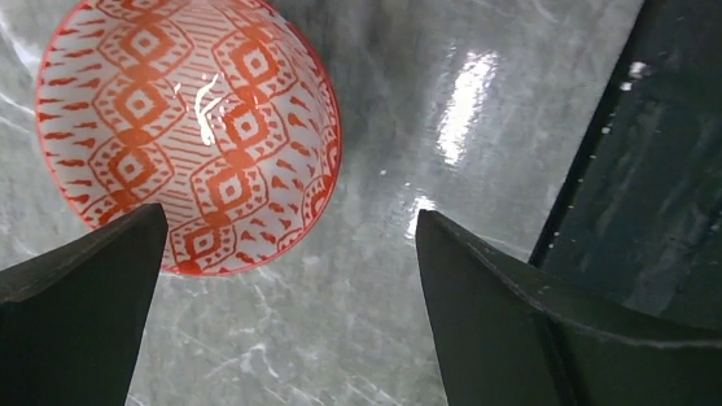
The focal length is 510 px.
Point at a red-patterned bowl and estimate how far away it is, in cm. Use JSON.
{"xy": [188, 118], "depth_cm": 23.6}
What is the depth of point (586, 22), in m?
0.211
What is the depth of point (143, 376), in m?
0.305
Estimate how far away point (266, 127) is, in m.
0.231
